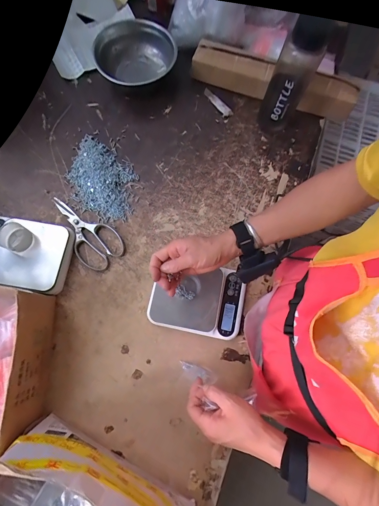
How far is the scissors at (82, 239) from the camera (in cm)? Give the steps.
Edge pixels: (56, 206), (124, 243)
Actual size across the line of sight ~ 17.2 cm
Apparent size = sqrt((124 - 56)**2 + (243 - 206)**2) = 77 px
Focal length ~ 270 px
Depth = focal length * actual size / apparent size = 270 * 17.2 / 77 = 60.3 cm
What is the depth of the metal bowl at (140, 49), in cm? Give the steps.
Edge pixels: (93, 52), (177, 52)
Actual size across the line of sight ~ 21.8 cm
Apparent size = 177 - 93 = 84 px
Depth = focal length * actual size / apparent size = 270 * 21.8 / 84 = 70.1 cm
